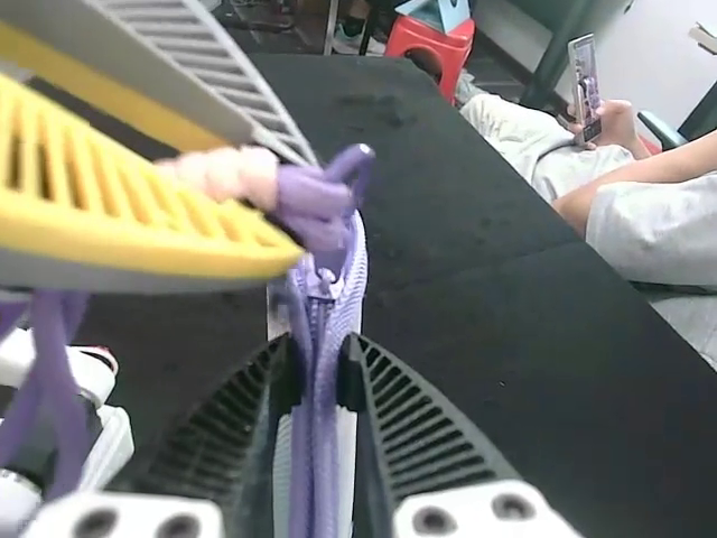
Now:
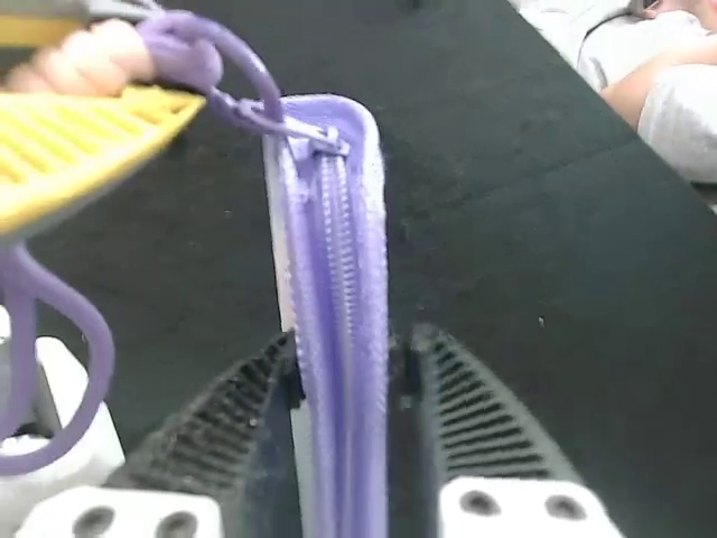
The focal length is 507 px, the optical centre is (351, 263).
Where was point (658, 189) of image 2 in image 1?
[599, 281]
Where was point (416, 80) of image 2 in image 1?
[395, 180]
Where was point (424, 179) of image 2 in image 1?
[401, 259]
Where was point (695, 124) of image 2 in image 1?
[631, 230]
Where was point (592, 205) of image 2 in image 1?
[544, 290]
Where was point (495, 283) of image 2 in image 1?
[462, 348]
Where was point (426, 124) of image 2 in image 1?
[403, 215]
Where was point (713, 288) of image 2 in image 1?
[650, 365]
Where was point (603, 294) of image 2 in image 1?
[555, 363]
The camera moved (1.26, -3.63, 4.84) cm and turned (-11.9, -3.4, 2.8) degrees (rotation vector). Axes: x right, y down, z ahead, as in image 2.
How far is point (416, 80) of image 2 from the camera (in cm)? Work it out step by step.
In image 1: (395, 180)
Lens distortion: small
With the camera's turn undone = (395, 180) rotated by (11.9, 3.4, -2.8) degrees = (422, 62)
Parallax in y = 62 - 80 = -18 px
Pixels from centre = 62 - 263 = -201 px
Depth = (focal length * move down - pixels from centre * move ahead) / parallax = (507 * (-3.63) - (-201) * 4.84) / (-18) = (-1840.41 - (-972.84)) / (-18) = -867.57 / (-18) = 48.2 cm
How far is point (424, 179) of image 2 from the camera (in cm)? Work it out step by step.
In image 1: (401, 259)
Lens distortion: small
With the camera's turn undone = (401, 259) rotated by (11.9, 3.4, -2.8) degrees = (430, 148)
Parallax in y = 148 - 179 = -31 px
Pixels from centre = 148 - 263 = -115 px
Depth = (focal length * move down - pixels from centre * move ahead) / parallax = (507 * (-3.63) - (-115) * 4.84) / (-31) = (-1840.41 - (-556.6)) / (-31) = -1283.81 / (-31) = 41.4 cm
